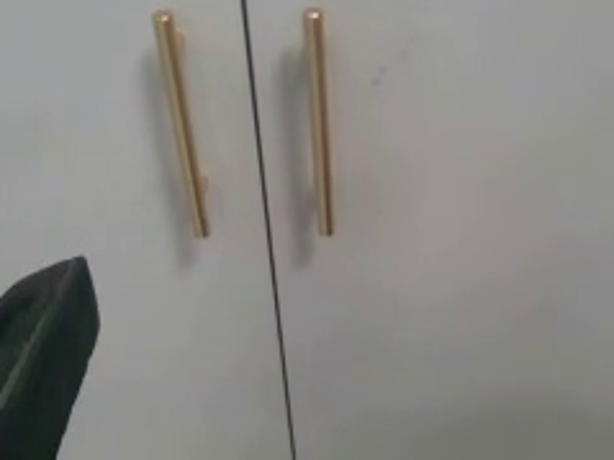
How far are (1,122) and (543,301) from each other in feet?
1.280

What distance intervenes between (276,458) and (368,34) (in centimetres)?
39.6

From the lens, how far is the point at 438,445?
718 mm

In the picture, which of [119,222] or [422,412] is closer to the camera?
[119,222]

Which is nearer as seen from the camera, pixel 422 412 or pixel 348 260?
pixel 348 260

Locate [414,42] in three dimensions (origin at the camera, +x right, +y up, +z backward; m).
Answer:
(0.062, 0.107, -0.494)

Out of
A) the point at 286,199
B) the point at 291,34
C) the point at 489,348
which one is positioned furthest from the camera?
the point at 489,348

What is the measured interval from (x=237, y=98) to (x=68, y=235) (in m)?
0.158

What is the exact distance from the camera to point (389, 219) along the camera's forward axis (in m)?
0.572

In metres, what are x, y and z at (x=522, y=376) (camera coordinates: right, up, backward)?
(0.175, -0.119, -0.664)

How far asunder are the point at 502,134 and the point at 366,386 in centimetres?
24.5

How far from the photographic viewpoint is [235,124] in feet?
1.735

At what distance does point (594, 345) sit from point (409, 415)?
0.161 meters

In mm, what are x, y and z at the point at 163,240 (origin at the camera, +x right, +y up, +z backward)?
(-98, -8, -582)

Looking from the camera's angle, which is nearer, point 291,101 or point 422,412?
point 291,101

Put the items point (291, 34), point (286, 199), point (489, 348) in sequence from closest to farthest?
point (291, 34) → point (286, 199) → point (489, 348)

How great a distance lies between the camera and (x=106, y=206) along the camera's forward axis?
22.22 inches

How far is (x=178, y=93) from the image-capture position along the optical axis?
0.477 meters

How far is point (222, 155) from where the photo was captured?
542 mm

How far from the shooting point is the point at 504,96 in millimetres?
515

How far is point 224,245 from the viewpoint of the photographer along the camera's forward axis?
1.916 feet

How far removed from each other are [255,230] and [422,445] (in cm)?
27.2

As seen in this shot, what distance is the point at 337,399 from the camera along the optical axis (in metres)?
0.680
